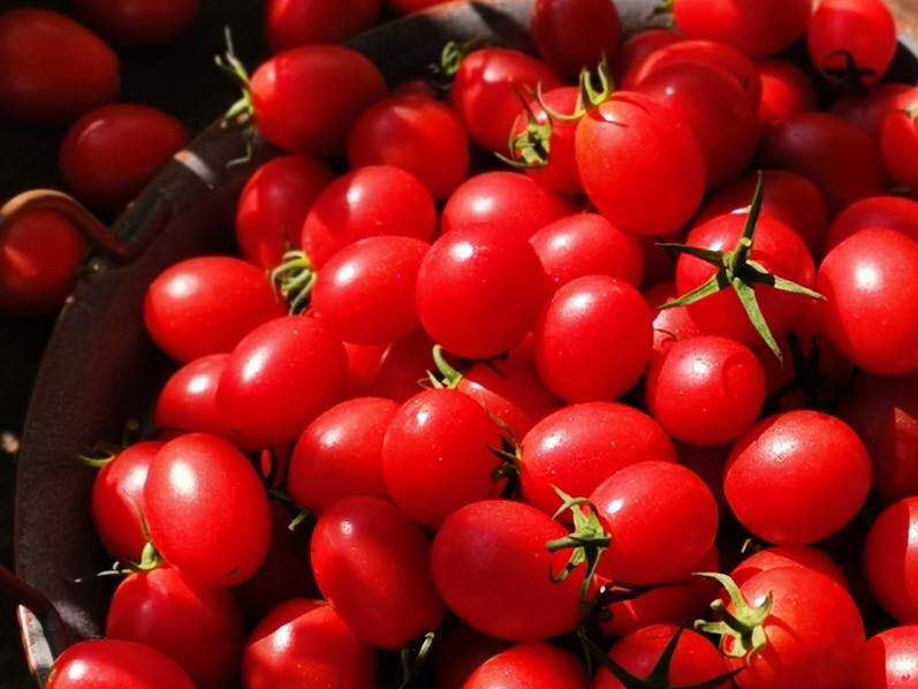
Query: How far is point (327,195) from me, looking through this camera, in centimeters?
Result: 55.5 cm from the camera.
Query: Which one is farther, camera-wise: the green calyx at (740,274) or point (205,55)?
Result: It's point (205,55).
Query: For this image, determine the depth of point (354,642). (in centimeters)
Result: Estimated at 51.5 cm.
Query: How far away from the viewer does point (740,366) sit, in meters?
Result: The camera is 0.508 m from point (740,366).
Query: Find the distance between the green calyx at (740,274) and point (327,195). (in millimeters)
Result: Around 104 mm.
